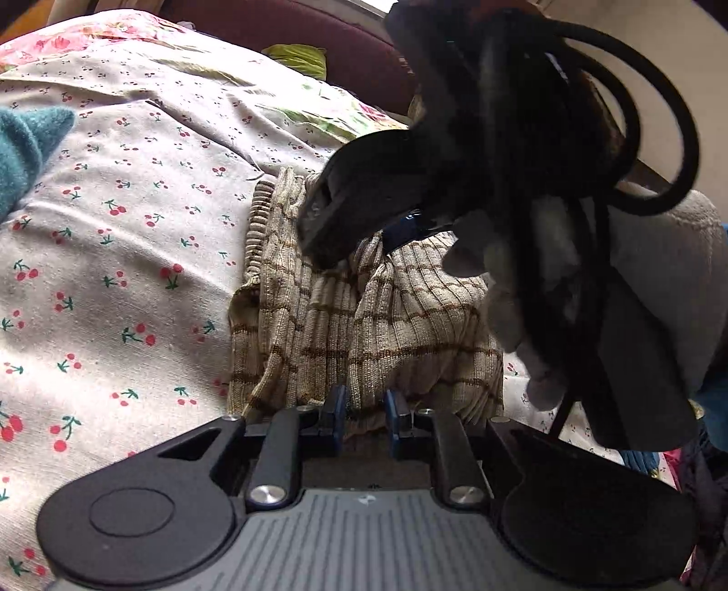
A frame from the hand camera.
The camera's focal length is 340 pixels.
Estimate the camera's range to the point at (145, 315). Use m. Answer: 0.151 m
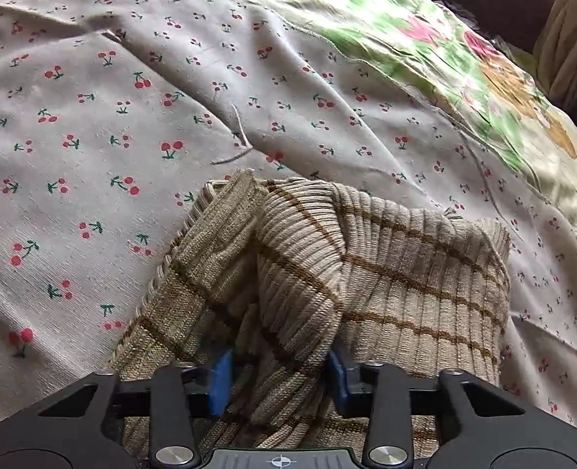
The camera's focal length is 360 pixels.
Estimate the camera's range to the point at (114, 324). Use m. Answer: 0.168 m
